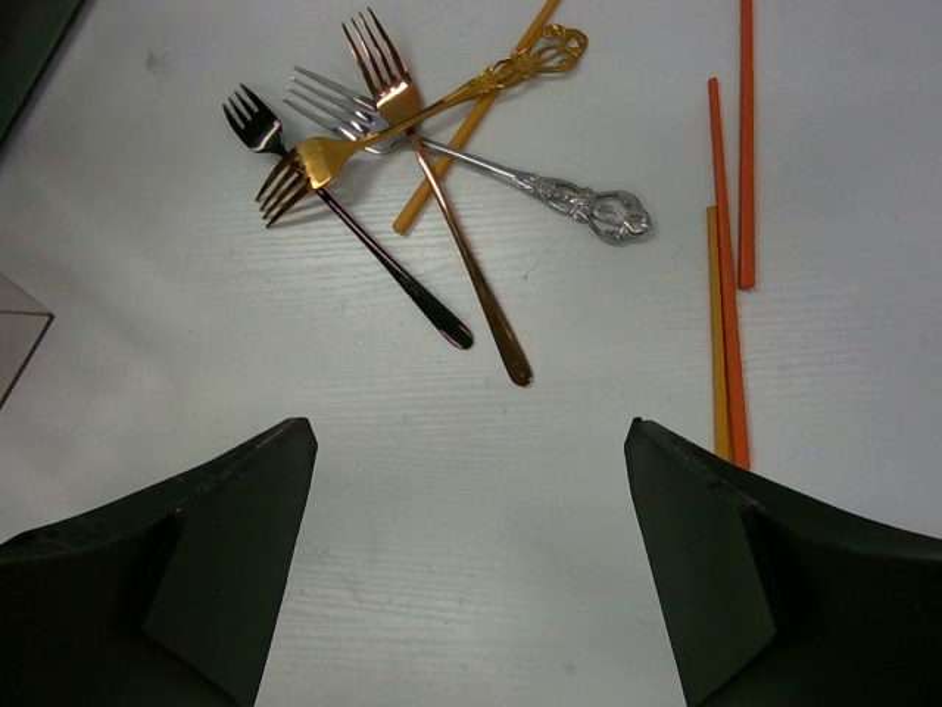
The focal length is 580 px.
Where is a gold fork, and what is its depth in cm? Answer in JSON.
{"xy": [309, 168], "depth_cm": 30.2}
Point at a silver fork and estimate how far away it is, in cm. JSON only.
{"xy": [615, 217], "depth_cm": 28.3}
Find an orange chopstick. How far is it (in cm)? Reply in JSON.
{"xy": [727, 271], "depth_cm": 27.0}
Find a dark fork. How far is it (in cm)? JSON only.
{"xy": [253, 121], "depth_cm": 31.8}
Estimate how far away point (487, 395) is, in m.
0.30
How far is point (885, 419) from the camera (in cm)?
25.4
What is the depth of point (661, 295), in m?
0.28
